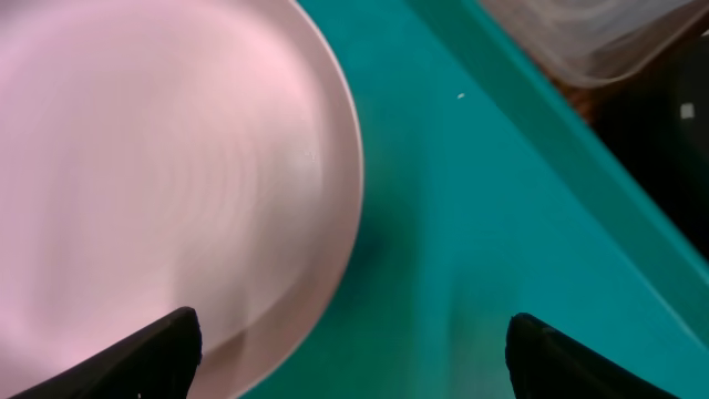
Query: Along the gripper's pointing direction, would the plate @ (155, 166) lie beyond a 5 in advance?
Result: No
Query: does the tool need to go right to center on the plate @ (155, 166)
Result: No
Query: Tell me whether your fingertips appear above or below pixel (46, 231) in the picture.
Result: Below
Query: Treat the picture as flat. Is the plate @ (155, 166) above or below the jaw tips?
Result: Above
